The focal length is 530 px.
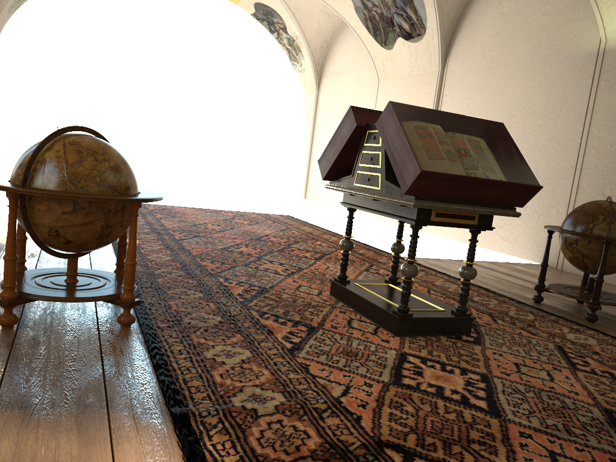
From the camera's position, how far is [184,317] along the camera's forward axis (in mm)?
4328

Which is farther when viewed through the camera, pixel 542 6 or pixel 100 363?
pixel 542 6

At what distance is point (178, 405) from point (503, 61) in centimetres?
1145

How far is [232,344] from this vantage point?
12.6 feet

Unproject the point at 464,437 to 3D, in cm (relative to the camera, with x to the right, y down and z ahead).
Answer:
(85, 106, 288)

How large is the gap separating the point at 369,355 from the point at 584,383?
5.25 ft

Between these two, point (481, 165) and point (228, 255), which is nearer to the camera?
point (481, 165)

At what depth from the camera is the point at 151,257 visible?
21.2 ft

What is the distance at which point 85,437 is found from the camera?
246cm

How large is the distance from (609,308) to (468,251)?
343 cm

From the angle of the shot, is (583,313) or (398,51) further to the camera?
(398,51)

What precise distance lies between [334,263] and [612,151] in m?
5.51

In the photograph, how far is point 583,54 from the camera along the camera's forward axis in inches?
394

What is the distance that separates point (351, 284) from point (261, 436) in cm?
302

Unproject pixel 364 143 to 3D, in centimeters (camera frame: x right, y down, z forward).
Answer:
(53, -91, 496)

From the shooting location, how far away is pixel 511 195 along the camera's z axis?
448 cm

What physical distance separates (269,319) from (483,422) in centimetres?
204

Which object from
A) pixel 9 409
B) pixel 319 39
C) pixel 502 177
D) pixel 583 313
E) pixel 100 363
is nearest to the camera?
pixel 9 409

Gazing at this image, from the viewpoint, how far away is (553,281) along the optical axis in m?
8.60

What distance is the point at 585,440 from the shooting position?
302 cm

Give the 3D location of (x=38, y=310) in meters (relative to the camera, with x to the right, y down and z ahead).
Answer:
(-2.09, 0.53, 4.12)

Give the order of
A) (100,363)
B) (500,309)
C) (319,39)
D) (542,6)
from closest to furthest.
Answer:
(100,363)
(500,309)
(542,6)
(319,39)

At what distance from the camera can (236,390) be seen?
3094 millimetres
